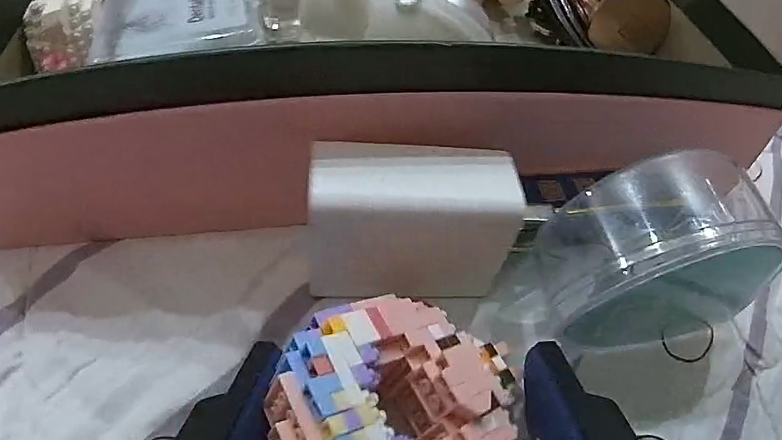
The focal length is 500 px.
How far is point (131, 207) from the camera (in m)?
0.121
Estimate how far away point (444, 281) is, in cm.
12.8
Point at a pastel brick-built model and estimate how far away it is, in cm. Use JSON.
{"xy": [428, 427], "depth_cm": 9.9}
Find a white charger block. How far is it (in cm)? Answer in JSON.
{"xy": [410, 222], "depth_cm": 11.0}
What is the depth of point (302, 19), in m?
0.160
